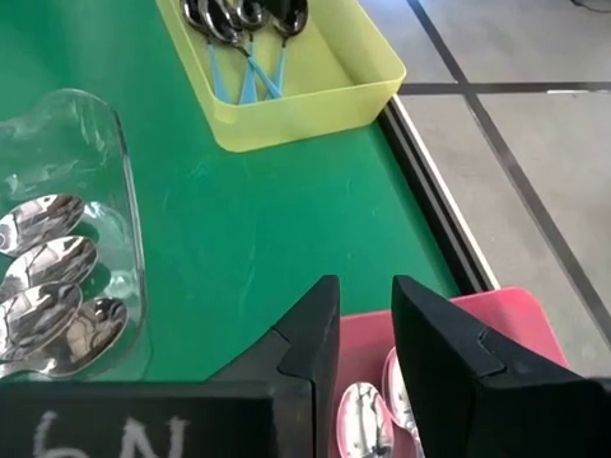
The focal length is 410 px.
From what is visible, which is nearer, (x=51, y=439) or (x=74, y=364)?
(x=51, y=439)

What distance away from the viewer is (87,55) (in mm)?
408

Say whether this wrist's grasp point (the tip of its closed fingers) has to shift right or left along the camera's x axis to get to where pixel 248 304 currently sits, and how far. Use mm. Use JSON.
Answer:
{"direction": "left", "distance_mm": 60}

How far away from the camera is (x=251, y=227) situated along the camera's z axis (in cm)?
34.8

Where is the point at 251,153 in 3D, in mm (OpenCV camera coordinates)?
(-49, -70, 387)

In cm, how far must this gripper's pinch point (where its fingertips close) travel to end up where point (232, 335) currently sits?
21.4

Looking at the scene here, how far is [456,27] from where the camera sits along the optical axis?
2.064 meters

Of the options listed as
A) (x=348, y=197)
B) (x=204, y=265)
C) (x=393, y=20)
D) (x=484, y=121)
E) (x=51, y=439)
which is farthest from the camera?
(x=393, y=20)

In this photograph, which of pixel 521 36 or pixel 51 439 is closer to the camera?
pixel 51 439

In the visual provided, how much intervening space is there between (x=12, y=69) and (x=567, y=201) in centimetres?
179.3

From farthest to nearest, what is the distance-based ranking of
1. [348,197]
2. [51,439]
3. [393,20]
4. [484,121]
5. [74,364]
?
[393,20] → [484,121] → [348,197] → [74,364] → [51,439]

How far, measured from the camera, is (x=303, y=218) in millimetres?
362

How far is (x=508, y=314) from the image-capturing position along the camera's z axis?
0.293 meters

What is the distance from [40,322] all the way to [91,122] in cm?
12.8

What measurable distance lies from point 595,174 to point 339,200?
6.006 ft

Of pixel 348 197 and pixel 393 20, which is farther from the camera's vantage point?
pixel 393 20

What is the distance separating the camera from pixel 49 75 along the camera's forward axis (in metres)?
0.388

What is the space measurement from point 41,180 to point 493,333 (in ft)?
1.127

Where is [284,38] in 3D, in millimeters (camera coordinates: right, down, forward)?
(-23, -217, 474)

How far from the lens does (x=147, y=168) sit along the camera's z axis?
35.9 centimetres

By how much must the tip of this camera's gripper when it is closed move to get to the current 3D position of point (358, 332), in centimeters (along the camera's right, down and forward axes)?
(1.8, 5.2, 17.2)

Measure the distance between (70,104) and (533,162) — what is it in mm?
1809

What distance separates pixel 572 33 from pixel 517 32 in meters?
0.414

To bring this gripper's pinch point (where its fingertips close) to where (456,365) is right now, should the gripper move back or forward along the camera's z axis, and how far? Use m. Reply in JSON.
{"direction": "back", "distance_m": 0.042}

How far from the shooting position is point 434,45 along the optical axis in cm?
195.3

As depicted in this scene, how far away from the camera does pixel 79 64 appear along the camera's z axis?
40.1cm

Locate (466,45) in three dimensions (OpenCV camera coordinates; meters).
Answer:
(0.804, -0.918, 2.003)
